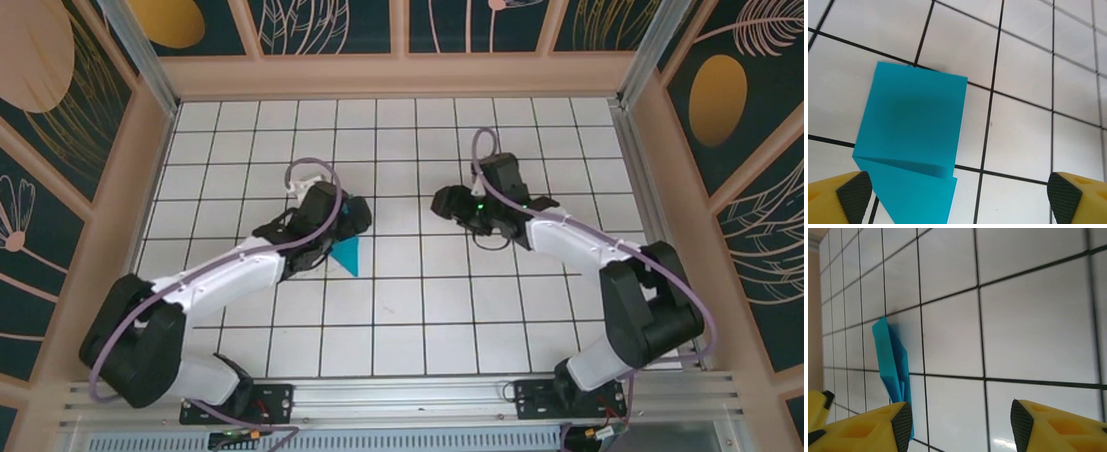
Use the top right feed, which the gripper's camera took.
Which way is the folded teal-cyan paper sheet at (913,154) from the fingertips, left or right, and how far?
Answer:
Left: 0.043 meters
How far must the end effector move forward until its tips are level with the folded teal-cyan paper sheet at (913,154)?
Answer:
0.070 meters
